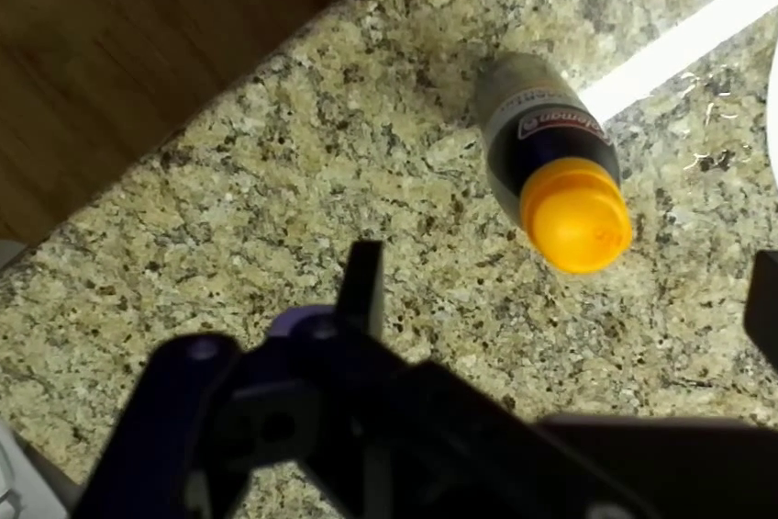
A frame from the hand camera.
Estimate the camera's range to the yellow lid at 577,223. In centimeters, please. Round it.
21
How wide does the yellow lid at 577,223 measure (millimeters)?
32
